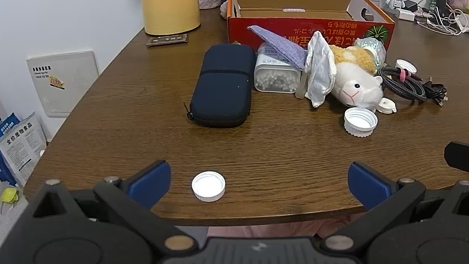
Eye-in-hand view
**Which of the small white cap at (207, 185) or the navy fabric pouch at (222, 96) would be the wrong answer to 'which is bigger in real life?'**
The small white cap.

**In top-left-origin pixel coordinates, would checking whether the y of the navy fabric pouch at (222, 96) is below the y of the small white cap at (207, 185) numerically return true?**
Yes.

